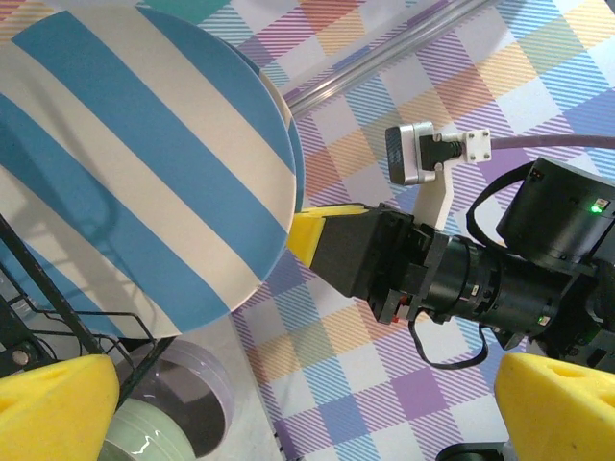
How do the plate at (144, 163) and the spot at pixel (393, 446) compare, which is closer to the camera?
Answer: The plate at (144, 163).
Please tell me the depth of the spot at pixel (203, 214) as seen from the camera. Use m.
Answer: 0.241m.
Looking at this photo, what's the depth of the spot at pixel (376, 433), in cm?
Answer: 79.5cm.
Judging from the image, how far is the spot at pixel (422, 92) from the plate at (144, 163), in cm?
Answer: 72.4cm.
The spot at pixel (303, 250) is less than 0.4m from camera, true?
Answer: Yes.
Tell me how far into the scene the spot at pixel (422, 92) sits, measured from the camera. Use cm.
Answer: 80.9cm.
